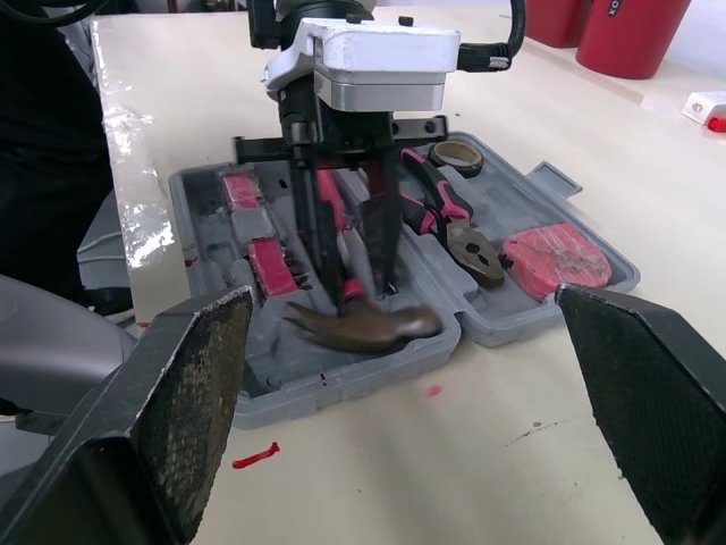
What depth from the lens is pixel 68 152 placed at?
827 millimetres

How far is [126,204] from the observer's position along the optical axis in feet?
1.02

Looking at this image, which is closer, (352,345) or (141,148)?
(352,345)

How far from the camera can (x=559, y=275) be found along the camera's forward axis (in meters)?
0.25

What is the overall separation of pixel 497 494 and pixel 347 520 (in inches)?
2.42

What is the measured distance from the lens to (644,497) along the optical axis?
7.1 cm

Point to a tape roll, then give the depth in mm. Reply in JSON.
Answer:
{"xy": [456, 153], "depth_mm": 353}

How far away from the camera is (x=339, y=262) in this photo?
8.77 inches

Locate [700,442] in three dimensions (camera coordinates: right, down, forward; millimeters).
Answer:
(46, 23, 60)

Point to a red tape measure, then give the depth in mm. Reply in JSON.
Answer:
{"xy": [555, 260], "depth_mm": 259}

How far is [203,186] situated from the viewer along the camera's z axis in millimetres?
308

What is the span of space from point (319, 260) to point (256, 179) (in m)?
0.12

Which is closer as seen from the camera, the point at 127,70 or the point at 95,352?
the point at 95,352

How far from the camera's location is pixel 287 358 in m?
0.21

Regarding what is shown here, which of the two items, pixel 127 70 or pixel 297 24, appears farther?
pixel 127 70

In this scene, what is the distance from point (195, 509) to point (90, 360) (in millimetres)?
363

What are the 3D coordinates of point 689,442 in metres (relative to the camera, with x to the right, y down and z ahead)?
(0.046, 0.024, 0.062)

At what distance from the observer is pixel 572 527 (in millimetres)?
171

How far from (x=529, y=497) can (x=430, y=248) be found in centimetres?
13.9
